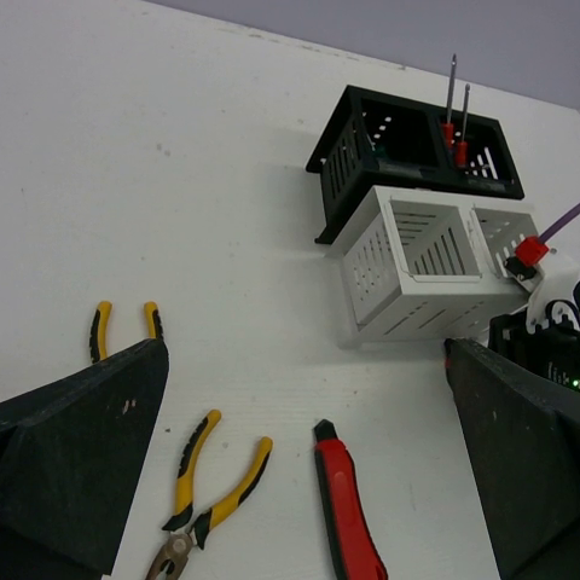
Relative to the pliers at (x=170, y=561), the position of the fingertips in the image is higher.
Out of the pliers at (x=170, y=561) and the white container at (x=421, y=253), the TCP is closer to the pliers.
